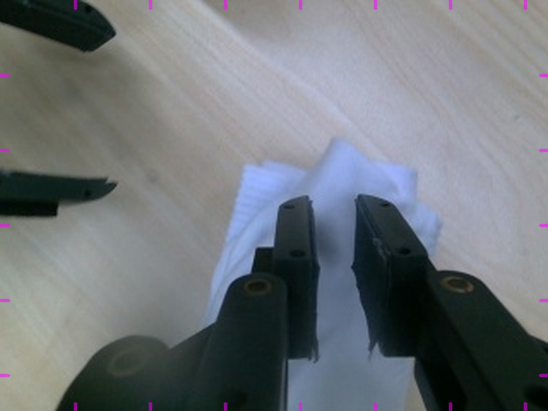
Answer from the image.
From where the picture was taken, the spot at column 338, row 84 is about 16.1 cm away.
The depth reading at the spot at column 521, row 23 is 14.7 cm.
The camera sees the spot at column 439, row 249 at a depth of 15.6 cm.
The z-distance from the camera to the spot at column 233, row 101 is 17.0 cm.
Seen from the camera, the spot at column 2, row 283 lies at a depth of 19.3 cm.
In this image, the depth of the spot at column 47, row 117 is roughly 18.6 cm.
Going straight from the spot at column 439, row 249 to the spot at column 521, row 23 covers 10.1 cm.
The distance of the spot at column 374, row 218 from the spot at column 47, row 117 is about 17.3 cm.
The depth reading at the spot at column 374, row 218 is 8.4 cm.
